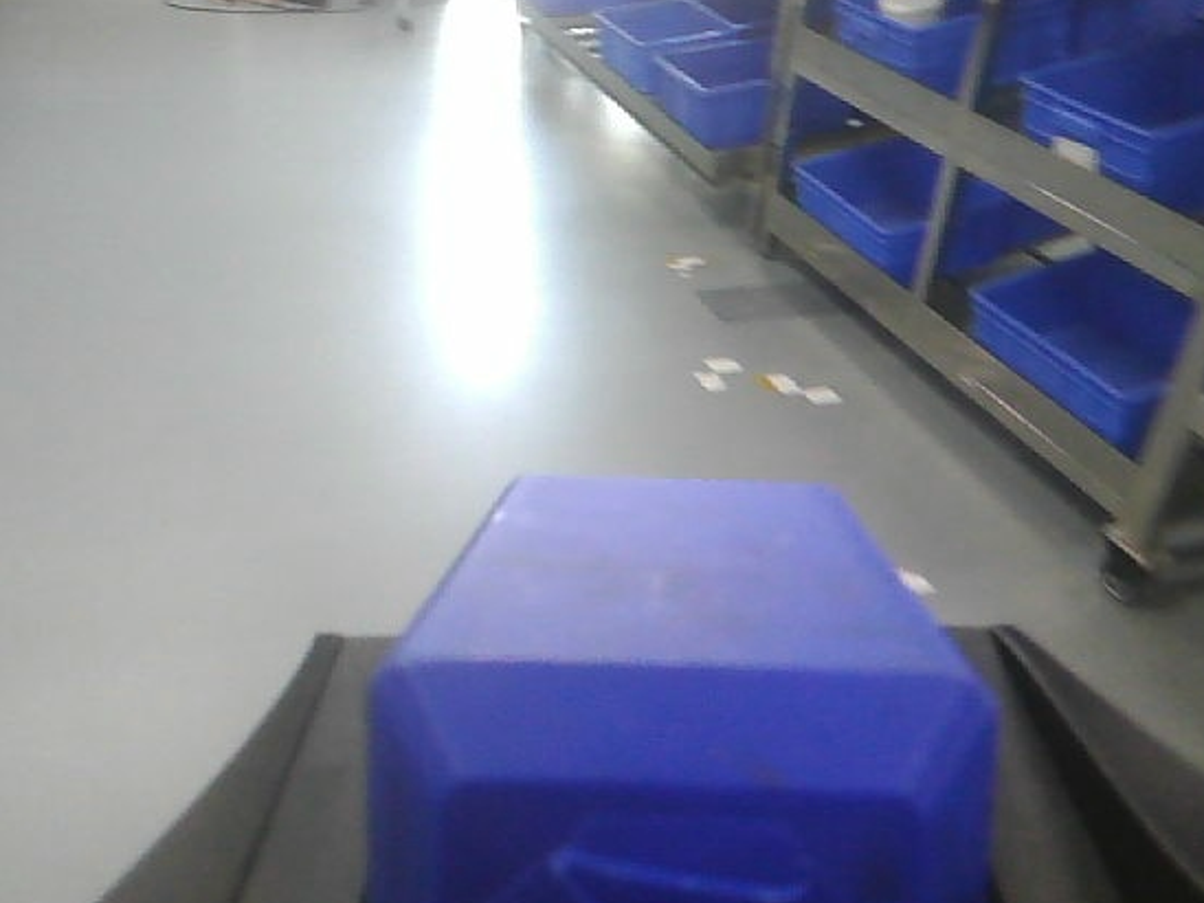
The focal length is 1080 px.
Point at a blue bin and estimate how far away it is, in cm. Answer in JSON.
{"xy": [673, 701], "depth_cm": 7.8}
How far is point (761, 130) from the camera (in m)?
2.825
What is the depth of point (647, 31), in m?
3.411
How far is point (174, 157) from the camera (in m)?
2.943
